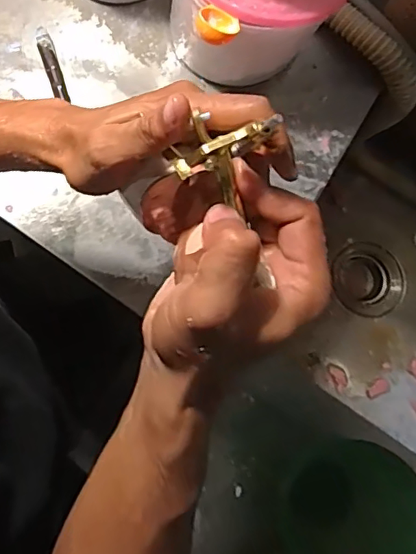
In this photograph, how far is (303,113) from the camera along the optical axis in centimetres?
58.1

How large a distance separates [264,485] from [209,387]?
30.3 centimetres

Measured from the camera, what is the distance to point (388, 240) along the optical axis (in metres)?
0.908

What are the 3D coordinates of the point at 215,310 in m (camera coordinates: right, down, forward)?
(0.001, 0.012, 0.241)

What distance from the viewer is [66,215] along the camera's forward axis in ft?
1.737

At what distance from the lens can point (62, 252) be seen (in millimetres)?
531

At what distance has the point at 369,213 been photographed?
899mm

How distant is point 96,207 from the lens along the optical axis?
53.6cm

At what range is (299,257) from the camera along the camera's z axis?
0.920ft

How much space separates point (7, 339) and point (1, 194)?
0.169 metres

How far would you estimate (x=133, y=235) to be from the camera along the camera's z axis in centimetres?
54.3

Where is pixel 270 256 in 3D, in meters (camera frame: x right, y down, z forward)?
(0.032, -0.015, 0.301)

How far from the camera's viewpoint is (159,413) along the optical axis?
29.2 cm

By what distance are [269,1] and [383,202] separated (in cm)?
55.3

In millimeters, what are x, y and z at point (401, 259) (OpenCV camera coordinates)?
(296, -43, 916)

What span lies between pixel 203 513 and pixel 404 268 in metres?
0.525
